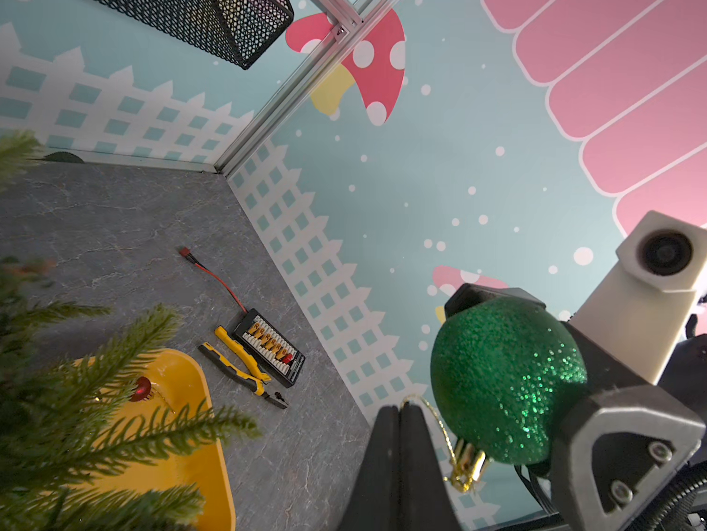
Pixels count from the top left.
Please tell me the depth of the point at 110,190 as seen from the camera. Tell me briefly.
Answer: The point at 110,190 sits about 0.556 metres away.
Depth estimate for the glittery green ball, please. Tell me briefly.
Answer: Estimated at 0.092 metres.
